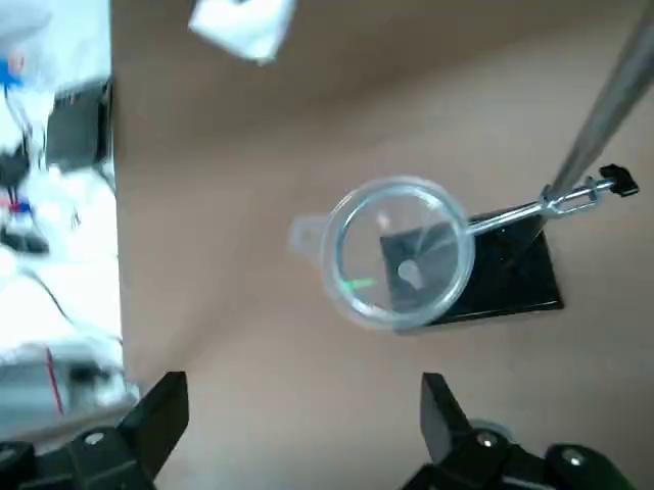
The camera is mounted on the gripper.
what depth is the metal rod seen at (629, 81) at The distance from the camera to the metal rod seen at (629, 81) is 10.5 centimeters.
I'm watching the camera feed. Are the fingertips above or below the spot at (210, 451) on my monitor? The fingertips appear above the spot at (210, 451) in the image.
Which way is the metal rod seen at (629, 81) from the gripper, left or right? To center on the metal rod seen at (629, 81), the arm must translate right.
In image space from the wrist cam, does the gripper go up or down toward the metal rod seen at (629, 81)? Judging by the wrist camera, the tool tip reaches alignment with the metal rod seen at (629, 81) by moving up.
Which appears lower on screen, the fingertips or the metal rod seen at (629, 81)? The fingertips are lower in the photo.
